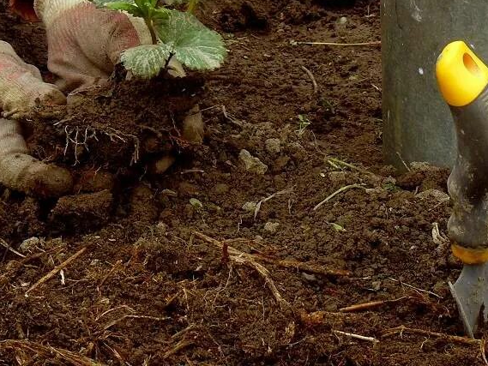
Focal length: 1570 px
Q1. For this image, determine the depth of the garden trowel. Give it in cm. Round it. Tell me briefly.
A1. 109 cm or so.

